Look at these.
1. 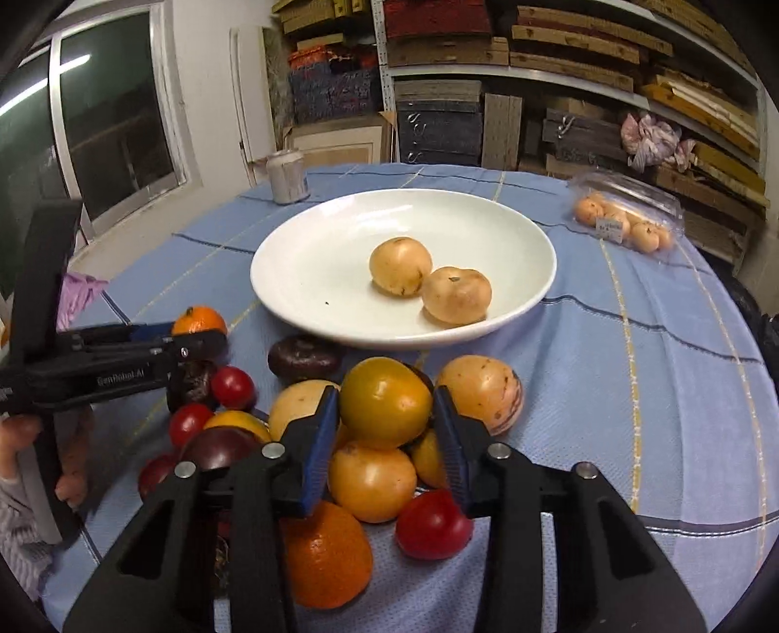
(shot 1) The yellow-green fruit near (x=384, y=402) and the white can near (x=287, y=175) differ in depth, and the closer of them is the yellow-green fruit.
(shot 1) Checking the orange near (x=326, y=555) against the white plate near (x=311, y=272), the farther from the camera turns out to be the white plate.
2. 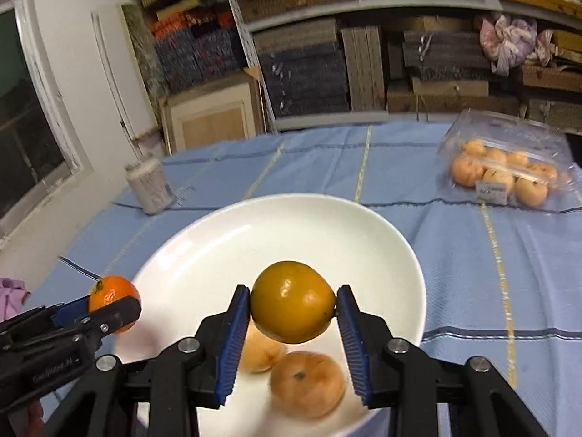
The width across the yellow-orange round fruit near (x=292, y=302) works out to 0.035 m.
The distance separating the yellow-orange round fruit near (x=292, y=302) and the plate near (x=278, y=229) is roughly 0.194 m.
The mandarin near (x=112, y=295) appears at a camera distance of 0.170 m.
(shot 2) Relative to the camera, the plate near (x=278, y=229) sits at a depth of 0.299 m.
